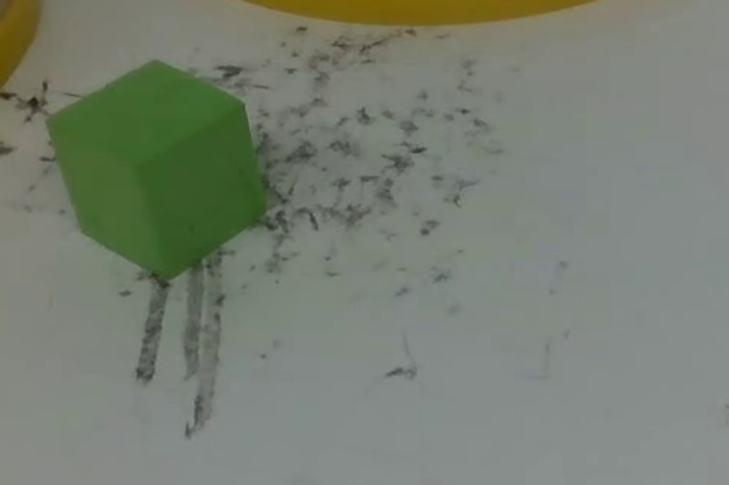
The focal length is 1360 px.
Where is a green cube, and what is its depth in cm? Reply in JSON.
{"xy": [151, 137], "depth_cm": 31.4}
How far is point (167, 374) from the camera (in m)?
0.304
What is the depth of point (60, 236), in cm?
34.3
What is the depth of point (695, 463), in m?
0.278
